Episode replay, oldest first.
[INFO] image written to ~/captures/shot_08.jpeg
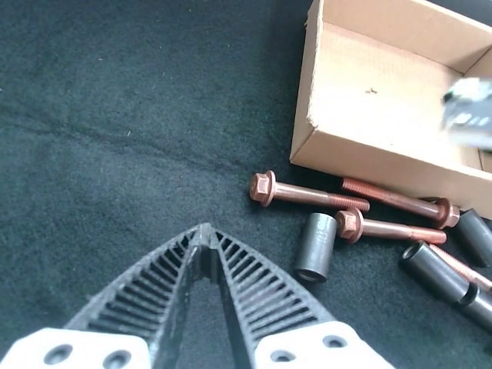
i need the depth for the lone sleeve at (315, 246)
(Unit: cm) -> 17.6
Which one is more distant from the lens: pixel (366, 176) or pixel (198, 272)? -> pixel (366, 176)
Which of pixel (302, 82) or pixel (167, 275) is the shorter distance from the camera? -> pixel (167, 275)
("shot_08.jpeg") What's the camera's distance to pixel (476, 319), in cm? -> 19.3
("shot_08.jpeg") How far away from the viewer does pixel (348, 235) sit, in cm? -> 18.9
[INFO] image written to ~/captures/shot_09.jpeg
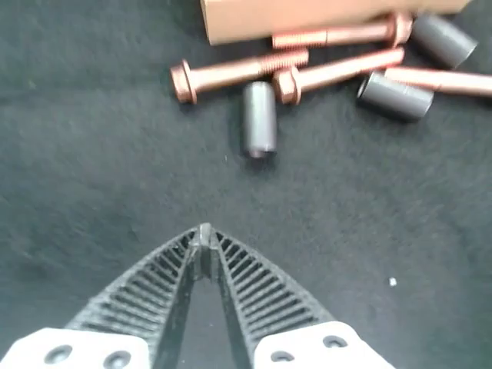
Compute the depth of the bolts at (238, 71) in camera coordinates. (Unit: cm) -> 18.0
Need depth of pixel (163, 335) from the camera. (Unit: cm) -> 8.4
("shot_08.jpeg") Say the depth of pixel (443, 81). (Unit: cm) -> 29.3
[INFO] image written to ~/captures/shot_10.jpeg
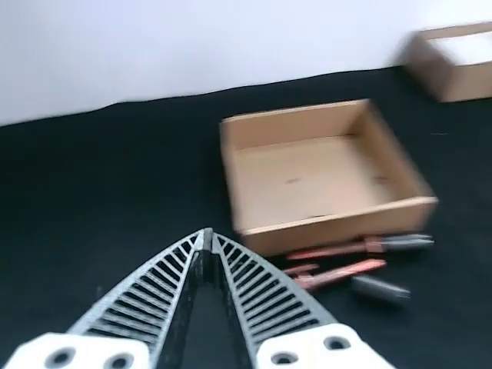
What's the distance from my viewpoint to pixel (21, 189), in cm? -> 34.6
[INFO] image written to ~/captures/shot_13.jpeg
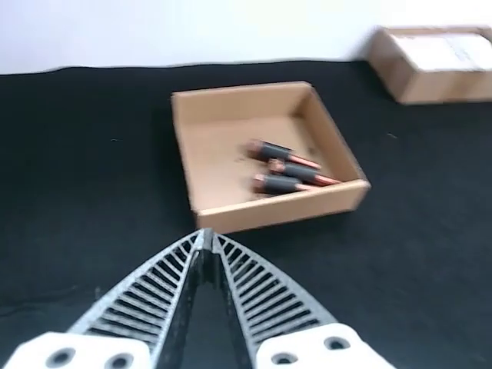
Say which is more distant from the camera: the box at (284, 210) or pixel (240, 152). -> pixel (240, 152)
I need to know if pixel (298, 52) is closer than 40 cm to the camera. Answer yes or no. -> No.
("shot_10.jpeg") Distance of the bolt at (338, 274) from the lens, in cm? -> 27.0
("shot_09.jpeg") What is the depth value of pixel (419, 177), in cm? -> 18.8
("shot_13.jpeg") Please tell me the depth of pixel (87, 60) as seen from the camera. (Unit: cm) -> 42.7
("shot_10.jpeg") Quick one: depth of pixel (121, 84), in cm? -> 45.3
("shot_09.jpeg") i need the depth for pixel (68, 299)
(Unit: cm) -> 17.0
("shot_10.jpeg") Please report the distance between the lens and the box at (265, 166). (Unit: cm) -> 36.5
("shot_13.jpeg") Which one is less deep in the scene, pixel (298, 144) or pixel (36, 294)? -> pixel (36, 294)
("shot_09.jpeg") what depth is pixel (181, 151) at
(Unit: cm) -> 18.4
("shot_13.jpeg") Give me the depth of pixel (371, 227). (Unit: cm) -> 33.3
